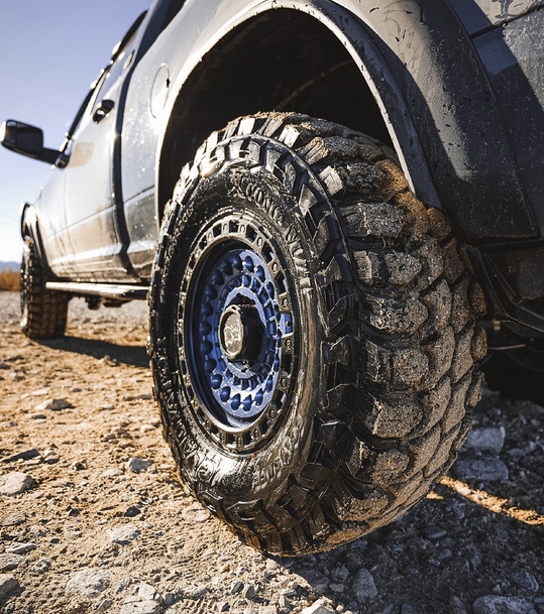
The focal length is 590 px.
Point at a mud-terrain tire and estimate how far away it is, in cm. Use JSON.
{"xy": [310, 335], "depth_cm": 94.7}
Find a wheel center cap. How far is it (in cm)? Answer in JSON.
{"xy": [240, 332], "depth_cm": 111.2}
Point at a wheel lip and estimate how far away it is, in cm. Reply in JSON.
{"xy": [286, 305], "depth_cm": 100.5}
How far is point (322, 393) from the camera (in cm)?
91.1
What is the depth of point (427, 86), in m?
0.852
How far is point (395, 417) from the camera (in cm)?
88.0
